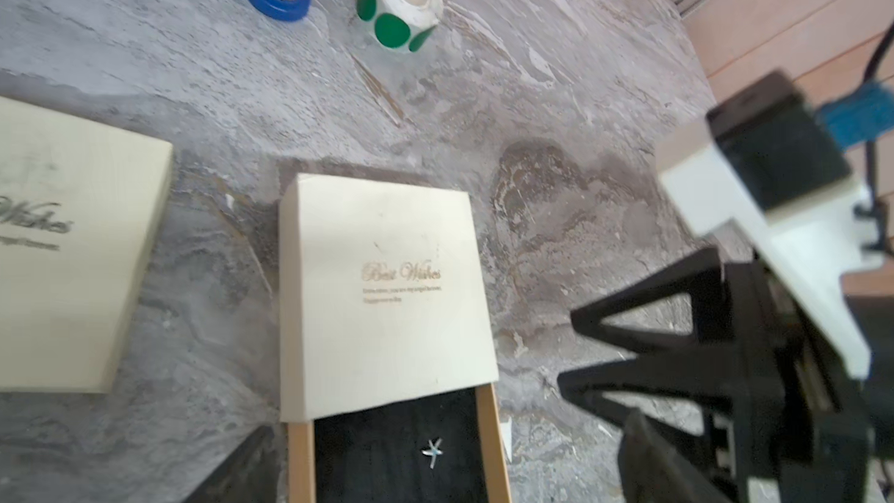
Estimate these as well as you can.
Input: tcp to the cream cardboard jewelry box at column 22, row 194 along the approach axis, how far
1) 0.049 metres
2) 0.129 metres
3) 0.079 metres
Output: 1
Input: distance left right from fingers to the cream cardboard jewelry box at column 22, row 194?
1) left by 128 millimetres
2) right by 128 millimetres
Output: 1
